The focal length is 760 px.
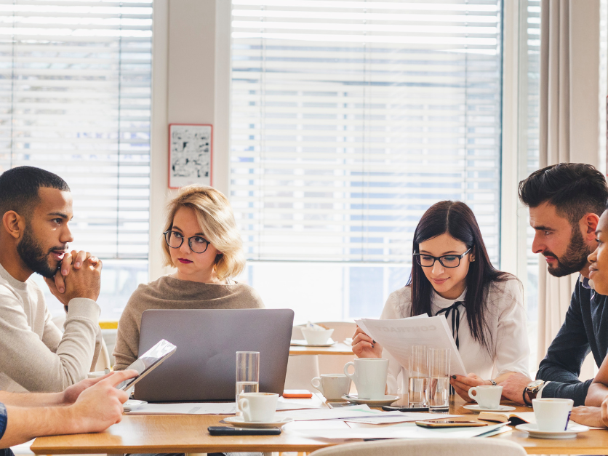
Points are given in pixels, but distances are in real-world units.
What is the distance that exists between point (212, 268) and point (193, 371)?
619mm

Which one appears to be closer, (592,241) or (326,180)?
(592,241)

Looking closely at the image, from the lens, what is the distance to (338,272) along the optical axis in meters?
4.67

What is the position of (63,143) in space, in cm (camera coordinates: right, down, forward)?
(-142, -50, 448)

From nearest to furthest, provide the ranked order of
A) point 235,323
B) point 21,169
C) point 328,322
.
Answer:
point 235,323, point 21,169, point 328,322

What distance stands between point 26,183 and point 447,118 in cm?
324

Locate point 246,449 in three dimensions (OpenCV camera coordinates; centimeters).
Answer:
(-9, 34, 119)

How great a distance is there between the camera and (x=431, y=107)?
4721mm

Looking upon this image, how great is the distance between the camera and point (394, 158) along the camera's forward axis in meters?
4.69

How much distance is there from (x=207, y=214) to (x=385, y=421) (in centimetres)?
98

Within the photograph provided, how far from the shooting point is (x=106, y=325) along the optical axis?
150 inches

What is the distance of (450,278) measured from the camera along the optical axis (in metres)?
2.17

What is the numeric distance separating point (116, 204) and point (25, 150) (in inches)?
24.1

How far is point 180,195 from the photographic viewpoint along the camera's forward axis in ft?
7.47

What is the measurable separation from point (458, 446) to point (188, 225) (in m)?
1.35

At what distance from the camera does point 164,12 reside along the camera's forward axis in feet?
14.6

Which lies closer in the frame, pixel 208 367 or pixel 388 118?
pixel 208 367

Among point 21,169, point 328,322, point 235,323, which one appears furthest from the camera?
point 328,322

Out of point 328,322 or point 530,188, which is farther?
point 328,322

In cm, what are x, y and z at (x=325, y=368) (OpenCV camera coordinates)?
(12, 76, 414)

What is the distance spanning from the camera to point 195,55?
4425mm

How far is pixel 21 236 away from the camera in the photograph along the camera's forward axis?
1.94 metres

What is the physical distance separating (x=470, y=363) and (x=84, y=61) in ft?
10.7
